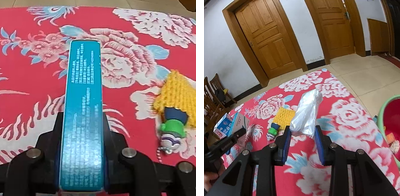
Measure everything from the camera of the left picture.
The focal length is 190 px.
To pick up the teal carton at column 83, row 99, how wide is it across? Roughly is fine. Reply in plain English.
Close to 0.02 m.

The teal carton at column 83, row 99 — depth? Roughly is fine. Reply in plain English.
I'd estimate 0.09 m.

